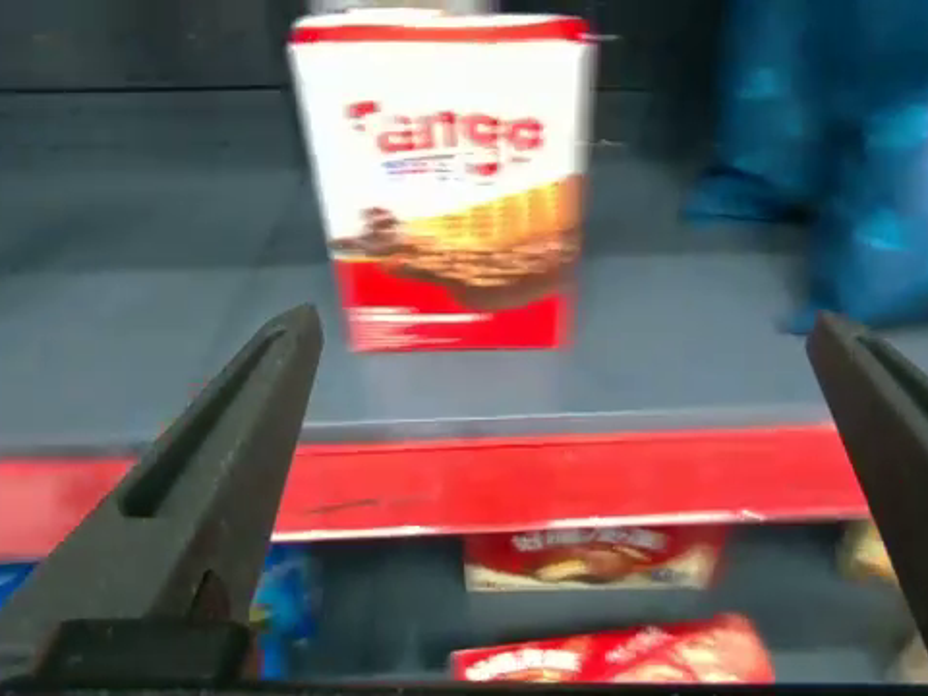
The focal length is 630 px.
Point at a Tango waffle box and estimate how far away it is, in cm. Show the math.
Position in the image: (586, 557)
Edge pixels: (464, 560), (719, 556)
Span in the image = √((719 - 464)² + (560 - 556)²) = 255 px
Real span ≈ 26.5 cm
Depth = focal length · real span / span in the image = 630 · 26.5 / 255 = 65.5 cm
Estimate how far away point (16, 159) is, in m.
0.478
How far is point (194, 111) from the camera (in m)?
0.474
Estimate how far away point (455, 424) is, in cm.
27.4
